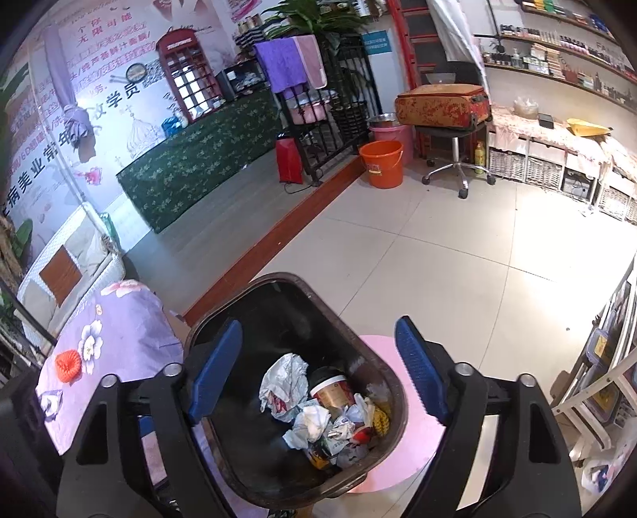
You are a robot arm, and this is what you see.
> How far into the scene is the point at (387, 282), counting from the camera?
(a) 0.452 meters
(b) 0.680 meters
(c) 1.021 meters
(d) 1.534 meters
c
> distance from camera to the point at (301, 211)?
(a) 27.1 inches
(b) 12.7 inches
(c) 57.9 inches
c
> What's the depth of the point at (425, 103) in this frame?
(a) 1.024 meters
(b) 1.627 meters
a
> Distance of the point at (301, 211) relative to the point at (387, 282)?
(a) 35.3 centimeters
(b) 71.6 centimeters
b
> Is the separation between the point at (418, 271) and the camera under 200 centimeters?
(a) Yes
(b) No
a
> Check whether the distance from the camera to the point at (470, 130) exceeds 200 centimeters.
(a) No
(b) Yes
a
